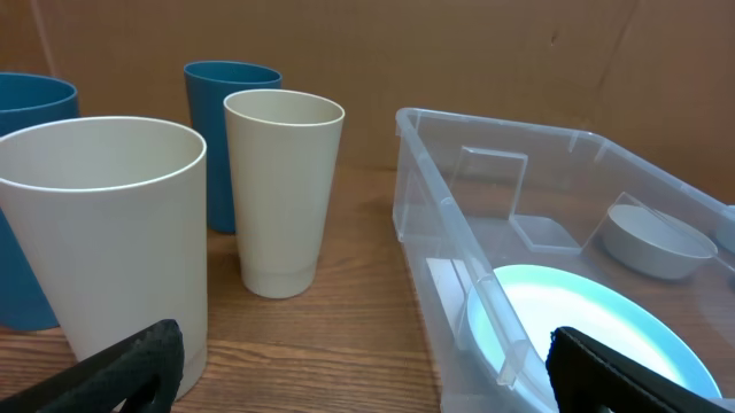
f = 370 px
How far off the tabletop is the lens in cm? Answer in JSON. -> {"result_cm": 24.6}
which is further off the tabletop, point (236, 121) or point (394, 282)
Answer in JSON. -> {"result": "point (236, 121)"}
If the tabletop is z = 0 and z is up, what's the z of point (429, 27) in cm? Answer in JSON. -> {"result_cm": 22.1}
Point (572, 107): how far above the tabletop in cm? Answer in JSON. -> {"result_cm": 14.3}
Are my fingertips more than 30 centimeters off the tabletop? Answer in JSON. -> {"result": false}
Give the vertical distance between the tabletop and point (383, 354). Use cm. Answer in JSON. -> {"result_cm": 0.0}
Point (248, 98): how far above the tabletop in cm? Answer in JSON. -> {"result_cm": 16.0}
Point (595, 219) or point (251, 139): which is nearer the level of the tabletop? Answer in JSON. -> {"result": "point (595, 219)"}
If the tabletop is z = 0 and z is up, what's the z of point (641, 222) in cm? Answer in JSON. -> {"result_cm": 7.7}
